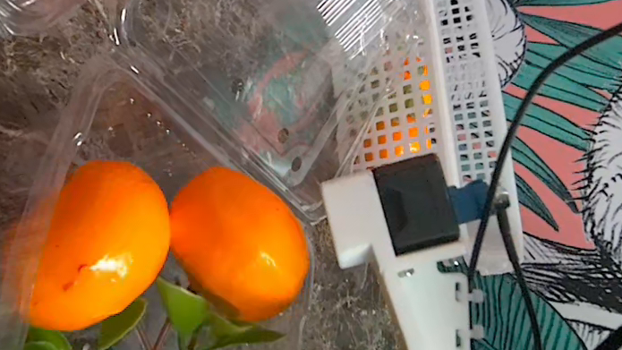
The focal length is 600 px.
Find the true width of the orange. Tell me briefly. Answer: Approximately 56 millimetres.
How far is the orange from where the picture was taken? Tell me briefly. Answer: 214 millimetres from the camera.
